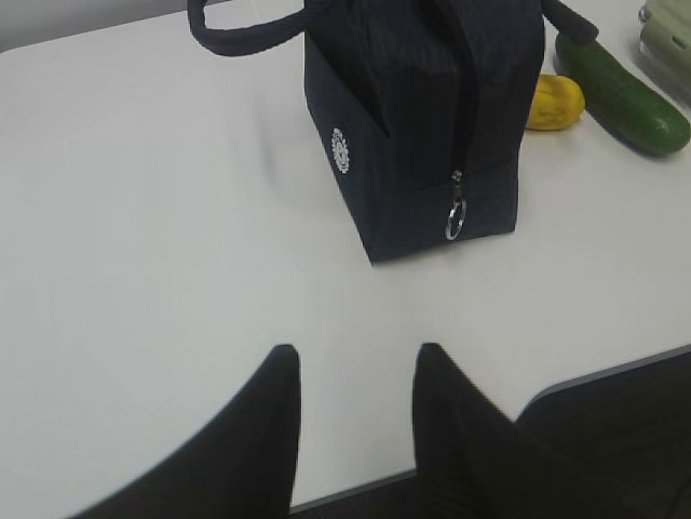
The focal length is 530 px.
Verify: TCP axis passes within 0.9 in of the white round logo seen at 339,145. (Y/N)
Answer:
Y
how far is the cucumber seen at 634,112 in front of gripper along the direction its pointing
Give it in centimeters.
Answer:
36.1 cm
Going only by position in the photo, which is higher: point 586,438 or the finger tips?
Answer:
the finger tips
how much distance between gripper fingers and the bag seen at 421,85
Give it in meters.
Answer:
0.215 m
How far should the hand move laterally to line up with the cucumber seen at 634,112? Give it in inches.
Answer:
9.4 in right
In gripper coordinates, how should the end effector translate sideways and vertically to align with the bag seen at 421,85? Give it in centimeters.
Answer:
3.9 cm right, then 4.7 cm up
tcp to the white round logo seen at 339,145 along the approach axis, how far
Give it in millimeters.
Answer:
303 mm
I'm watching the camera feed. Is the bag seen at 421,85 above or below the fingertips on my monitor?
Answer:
above
